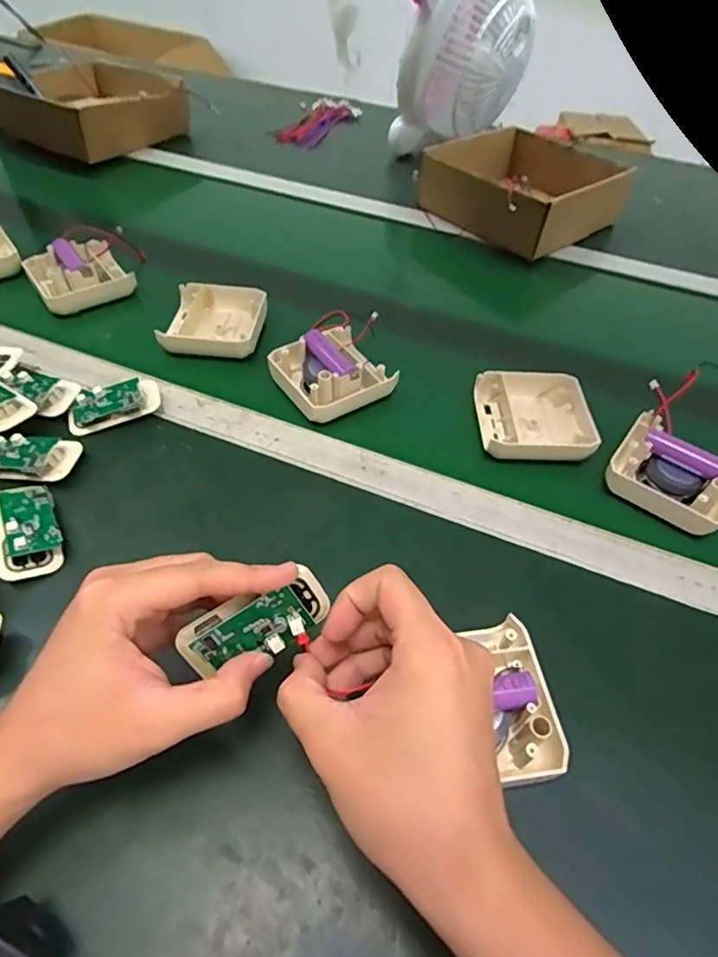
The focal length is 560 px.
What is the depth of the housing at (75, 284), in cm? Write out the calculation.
Opposite edges: (42, 302), (133, 272)
Physical span ≈ 10.3 cm
Apparent span = √((133 − 42)² + (302 − 272)²) = 96 px
Depth = focal length × physical span / apparent span = 560 × 10.3 / 96 = 60.1 cm
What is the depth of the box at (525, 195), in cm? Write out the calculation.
Opposite edges: (423, 152), (613, 225)
Physical span ≈ 26.6 cm
Apparent span = √((613 − 423)² + (225 − 152)²) = 204 px
Depth = focal length × physical span / apparent span = 560 × 26.6 / 204 = 73.0 cm
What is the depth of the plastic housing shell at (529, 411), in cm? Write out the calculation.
Opposite edges: (476, 415), (592, 415)
Physical span ≈ 10.2 cm
Apparent span = 592 − 476 = 116 px
Depth = focal length × physical span / apparent span = 560 × 10.2 / 116 = 49.2 cm
